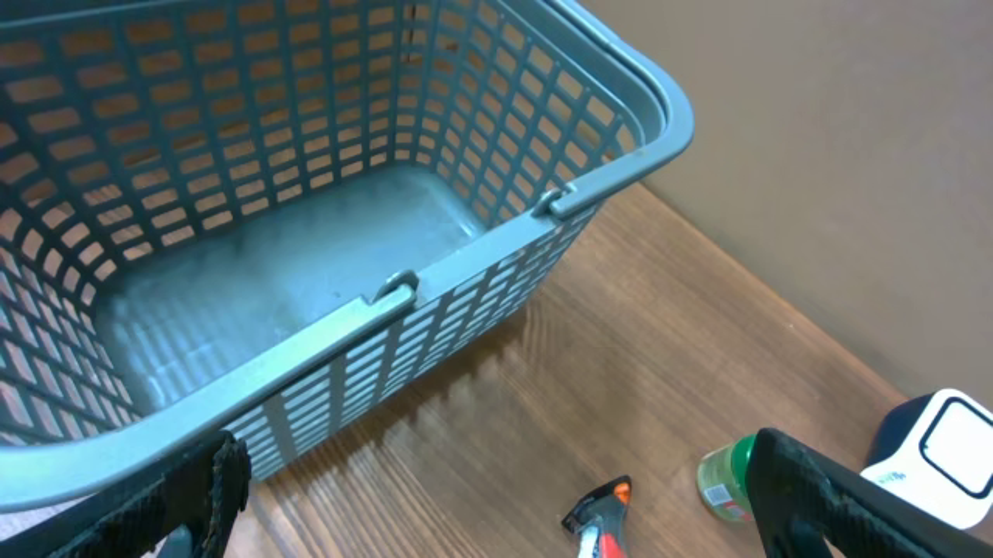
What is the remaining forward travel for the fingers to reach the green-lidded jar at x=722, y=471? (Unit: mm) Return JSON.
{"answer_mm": 260}

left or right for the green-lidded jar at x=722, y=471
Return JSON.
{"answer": "right"}

